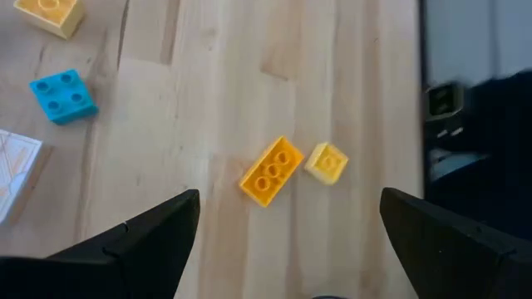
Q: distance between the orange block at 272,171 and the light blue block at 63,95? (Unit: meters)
0.181 m

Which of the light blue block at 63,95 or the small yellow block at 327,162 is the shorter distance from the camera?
The light blue block

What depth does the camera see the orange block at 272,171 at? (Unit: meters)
0.259 m

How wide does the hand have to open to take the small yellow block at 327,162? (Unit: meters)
0.037 m

